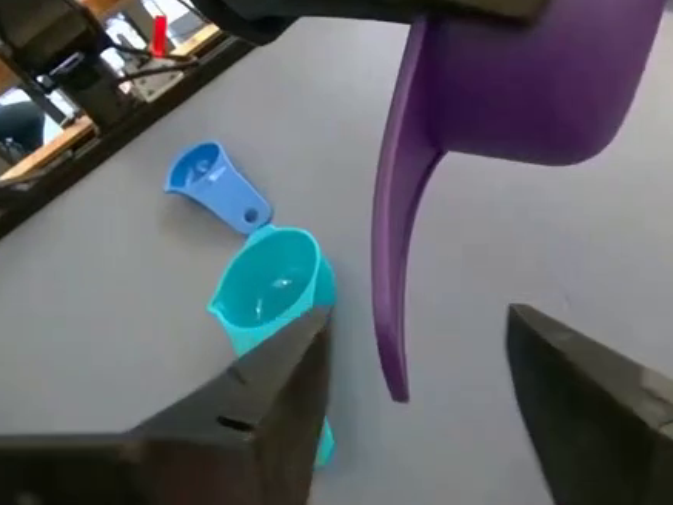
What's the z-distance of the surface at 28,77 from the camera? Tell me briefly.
Along the camera's viewing axis, the surface at 28,77 is 515 mm out.
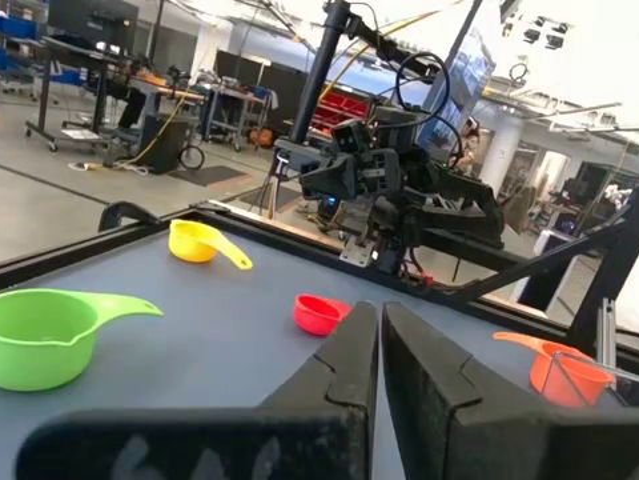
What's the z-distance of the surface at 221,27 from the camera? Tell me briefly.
Along the camera's viewing axis, the surface at 221,27 is 4983 mm out.
